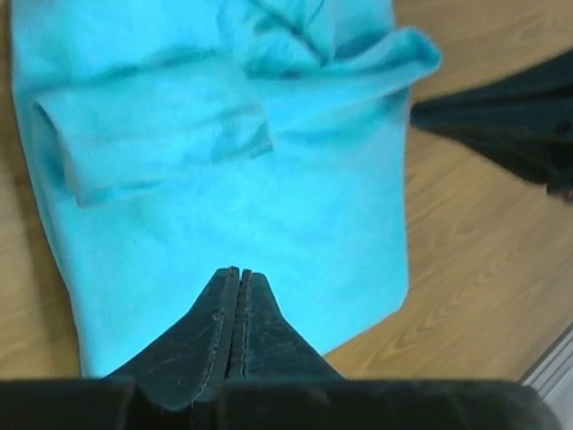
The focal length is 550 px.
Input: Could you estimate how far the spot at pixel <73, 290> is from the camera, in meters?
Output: I'd say 0.205 meters.
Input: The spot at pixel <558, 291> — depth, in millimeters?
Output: It's roughly 680 millimeters from the lens.
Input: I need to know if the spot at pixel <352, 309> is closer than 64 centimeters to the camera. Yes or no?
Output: yes
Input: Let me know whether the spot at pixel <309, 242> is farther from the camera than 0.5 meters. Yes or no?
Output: no
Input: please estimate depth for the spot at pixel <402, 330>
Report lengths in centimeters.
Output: 43.0 centimeters or so.
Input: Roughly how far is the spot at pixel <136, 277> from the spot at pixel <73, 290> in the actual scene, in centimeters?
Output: The distance is about 2.8 centimeters.
